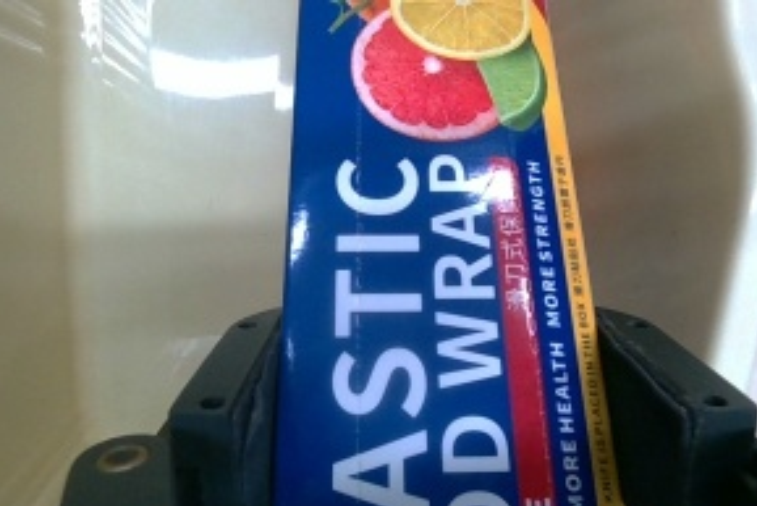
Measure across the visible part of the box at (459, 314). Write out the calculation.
Actual size ~ 4.8 cm
Endpoints: (286, 314), (590, 314)
Apparent size = 590 - 286 = 304 px
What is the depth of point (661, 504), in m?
0.077
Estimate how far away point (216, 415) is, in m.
0.069
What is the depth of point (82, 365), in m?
0.215
